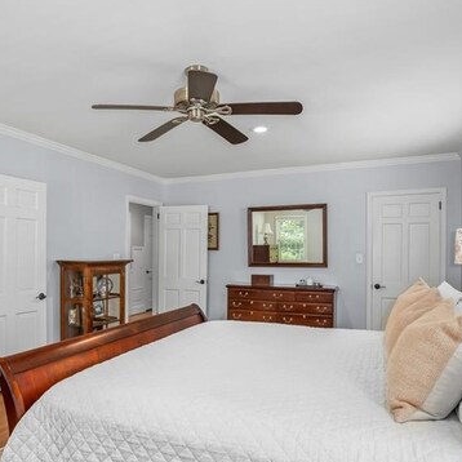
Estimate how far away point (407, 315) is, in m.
2.01
